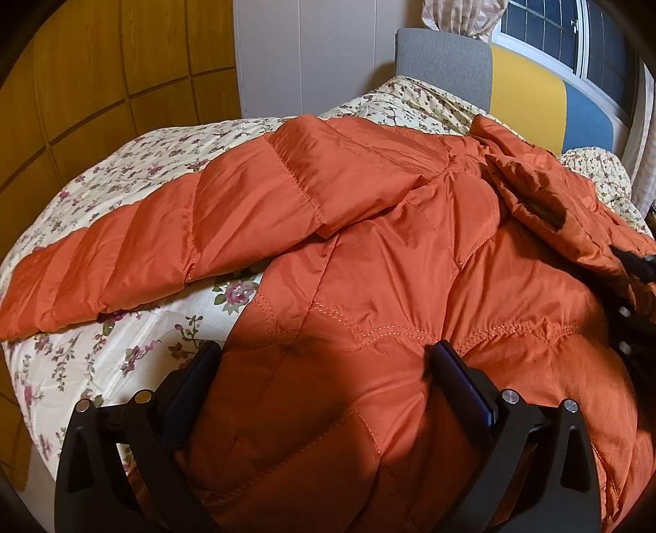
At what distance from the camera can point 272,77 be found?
45.13 inches

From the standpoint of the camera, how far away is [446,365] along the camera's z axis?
8.3 centimetres

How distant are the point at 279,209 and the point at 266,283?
0.04 m

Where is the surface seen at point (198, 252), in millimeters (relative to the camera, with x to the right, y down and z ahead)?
(-66, -11, 117)

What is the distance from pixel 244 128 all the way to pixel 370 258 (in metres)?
0.37

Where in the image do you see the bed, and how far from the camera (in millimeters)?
[122,356], 103 millimeters

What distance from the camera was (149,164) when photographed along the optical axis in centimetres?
31.3

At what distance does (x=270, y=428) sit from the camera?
70mm

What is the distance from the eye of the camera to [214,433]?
6.9cm

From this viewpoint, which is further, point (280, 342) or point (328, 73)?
point (328, 73)

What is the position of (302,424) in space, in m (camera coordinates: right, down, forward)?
(-0.008, 0.048, 0.071)

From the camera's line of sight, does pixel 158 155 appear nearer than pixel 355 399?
No

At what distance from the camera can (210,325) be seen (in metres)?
0.12

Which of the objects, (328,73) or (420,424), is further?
(328,73)

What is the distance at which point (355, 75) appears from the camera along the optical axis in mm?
1014

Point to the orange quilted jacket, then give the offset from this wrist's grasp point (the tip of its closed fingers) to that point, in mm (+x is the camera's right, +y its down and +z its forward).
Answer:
(389,262), offset (28, -40, -17)

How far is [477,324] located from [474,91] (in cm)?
100.2

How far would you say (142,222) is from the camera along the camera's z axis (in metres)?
0.14

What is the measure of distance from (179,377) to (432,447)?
0.305 feet
